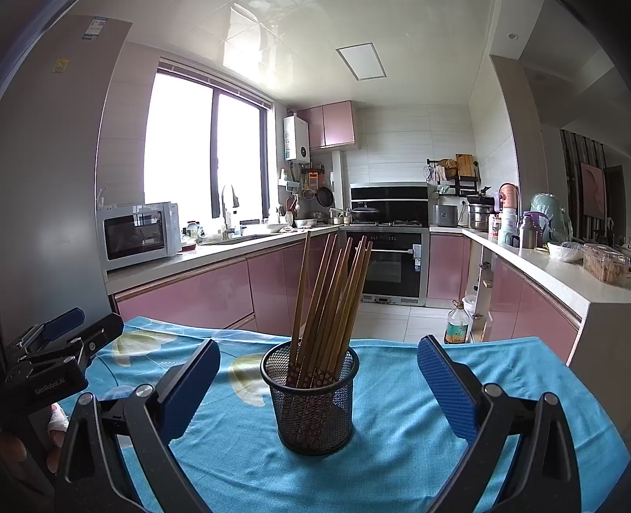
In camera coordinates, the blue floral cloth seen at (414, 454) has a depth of 0.18 m.
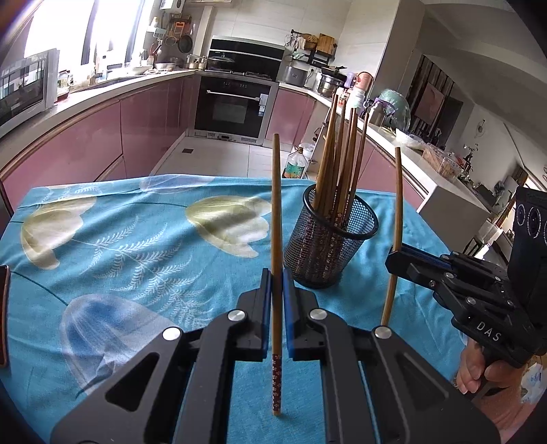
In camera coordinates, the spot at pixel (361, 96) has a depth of 1.38 m.
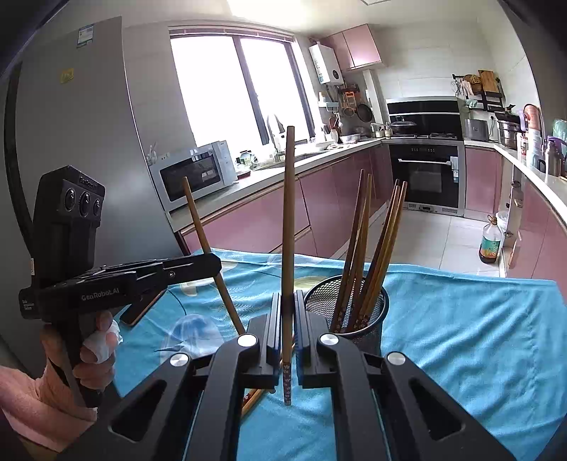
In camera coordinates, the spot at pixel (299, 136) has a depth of 2.14 m.
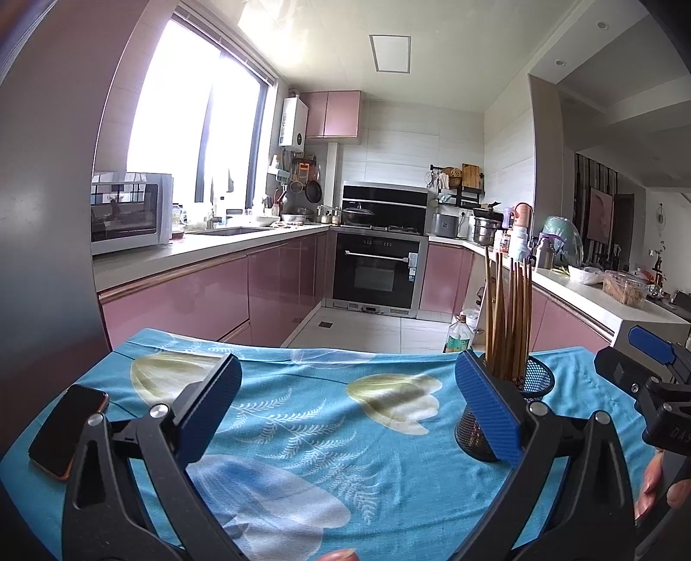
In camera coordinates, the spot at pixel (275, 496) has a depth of 0.16 m.
